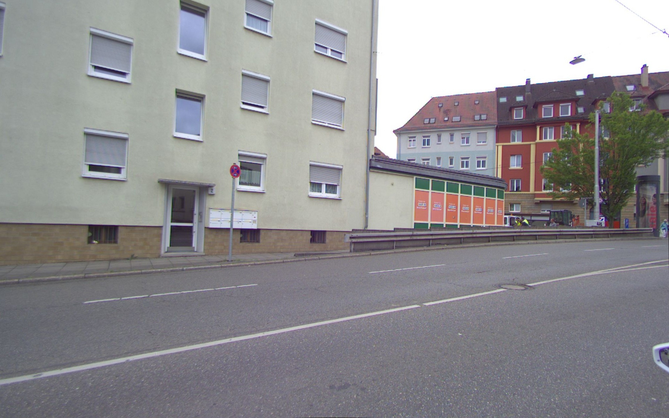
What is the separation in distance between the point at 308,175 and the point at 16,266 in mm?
9306

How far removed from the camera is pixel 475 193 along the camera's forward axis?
20.1m

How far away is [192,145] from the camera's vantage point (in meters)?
11.7

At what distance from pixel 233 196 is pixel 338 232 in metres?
4.74

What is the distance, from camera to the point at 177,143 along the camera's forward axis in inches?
449

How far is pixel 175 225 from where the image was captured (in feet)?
44.3

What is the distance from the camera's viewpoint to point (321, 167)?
14576 millimetres

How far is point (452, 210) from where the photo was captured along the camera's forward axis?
18983 millimetres

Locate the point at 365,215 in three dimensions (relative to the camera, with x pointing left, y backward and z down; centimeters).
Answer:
(-130, -1565, 17)

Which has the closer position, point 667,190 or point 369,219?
point 369,219

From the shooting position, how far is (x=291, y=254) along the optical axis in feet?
38.1

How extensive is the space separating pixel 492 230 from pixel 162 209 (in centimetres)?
1536

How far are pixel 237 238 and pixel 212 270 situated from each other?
3.69 meters

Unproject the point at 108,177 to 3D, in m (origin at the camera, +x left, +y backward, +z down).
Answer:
(6.90, -10.38, -0.99)

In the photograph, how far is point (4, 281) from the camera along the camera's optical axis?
7474mm

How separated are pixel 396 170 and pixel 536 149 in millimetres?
38094

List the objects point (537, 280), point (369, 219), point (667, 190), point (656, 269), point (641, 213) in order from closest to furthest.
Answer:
point (537, 280) → point (656, 269) → point (369, 219) → point (641, 213) → point (667, 190)

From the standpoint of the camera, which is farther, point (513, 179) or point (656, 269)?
point (513, 179)

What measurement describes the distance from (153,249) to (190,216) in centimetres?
155

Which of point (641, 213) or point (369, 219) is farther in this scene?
point (641, 213)

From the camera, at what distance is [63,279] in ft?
25.4

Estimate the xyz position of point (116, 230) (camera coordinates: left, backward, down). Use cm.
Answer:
(675, -1051, 56)

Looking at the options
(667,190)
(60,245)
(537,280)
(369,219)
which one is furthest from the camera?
(667,190)
